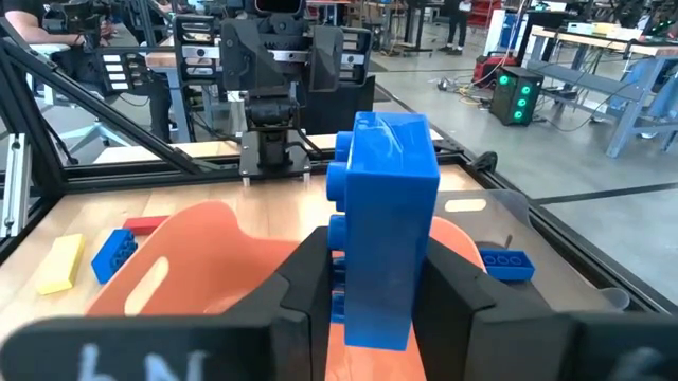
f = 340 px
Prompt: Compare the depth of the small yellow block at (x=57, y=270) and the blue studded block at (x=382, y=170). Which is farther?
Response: The farther one is the small yellow block.

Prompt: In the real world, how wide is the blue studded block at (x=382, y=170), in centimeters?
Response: Around 2.4 centimeters across.

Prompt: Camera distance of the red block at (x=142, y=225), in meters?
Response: 0.462 meters or so.

